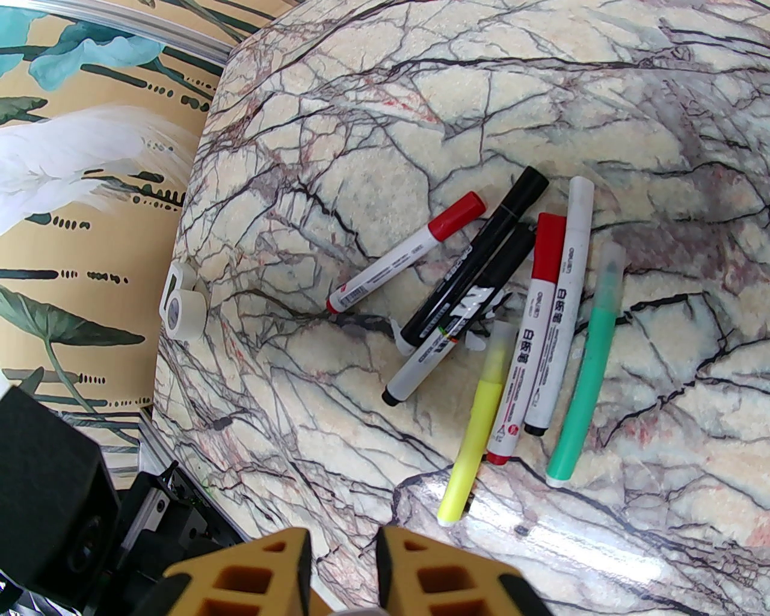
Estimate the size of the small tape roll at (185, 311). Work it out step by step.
Real size: about 6.5 cm
Endpoints: (182, 340), (189, 290)
Size in pixels = sqrt((189 - 182)^2 + (340 - 290)^2) = 50 px
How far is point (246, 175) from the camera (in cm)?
47.1
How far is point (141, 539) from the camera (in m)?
0.117
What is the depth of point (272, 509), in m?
0.368
